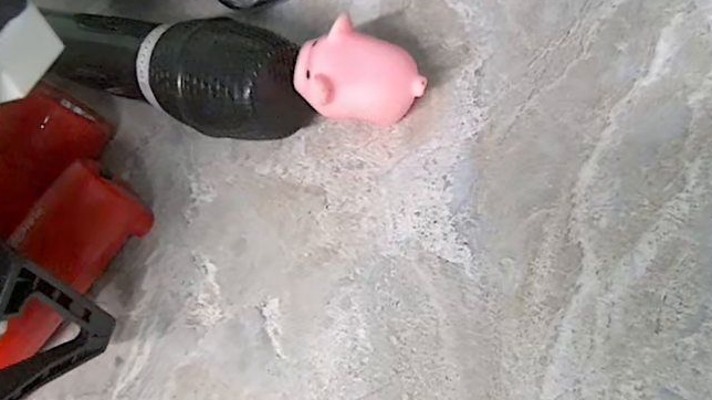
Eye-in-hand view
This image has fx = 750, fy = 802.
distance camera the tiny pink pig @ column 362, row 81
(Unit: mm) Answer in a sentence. In camera coordinates, the tiny pink pig @ column 362, row 81 has a depth of 270 mm.
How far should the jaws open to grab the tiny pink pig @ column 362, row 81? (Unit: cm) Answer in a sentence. To fit around the tiny pink pig @ column 362, row 81, the fingers should spread 4.4 cm.
